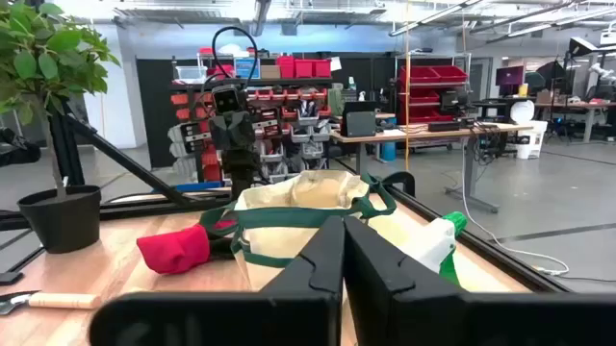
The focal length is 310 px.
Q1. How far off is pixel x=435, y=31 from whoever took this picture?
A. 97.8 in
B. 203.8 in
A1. B. 203.8 in

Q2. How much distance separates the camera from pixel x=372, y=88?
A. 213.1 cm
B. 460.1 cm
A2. B. 460.1 cm

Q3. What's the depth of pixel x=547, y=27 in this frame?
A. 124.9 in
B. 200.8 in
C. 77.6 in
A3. B. 200.8 in

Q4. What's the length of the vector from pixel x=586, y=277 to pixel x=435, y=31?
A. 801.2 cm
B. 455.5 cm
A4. B. 455.5 cm

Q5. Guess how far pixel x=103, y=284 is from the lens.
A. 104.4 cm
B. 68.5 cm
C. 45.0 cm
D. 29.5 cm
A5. C. 45.0 cm

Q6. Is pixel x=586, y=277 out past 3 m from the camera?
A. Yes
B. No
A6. B. No

